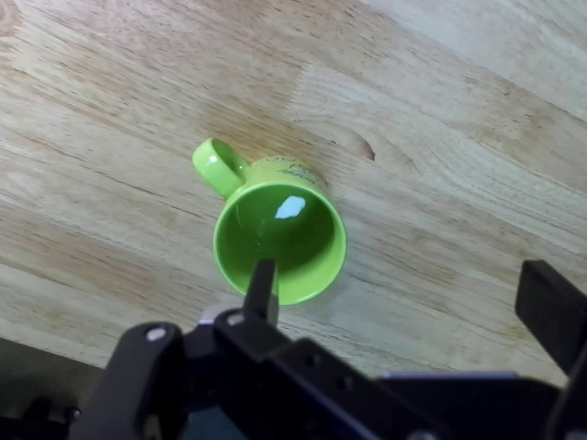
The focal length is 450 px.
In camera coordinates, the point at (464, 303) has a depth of 41.5 centimeters.
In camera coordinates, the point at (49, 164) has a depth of 36.1 centimeters.
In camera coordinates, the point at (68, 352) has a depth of 41.6 centimeters.
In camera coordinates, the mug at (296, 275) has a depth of 33.0 centimeters.
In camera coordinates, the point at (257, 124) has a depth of 35.6 centimeters.
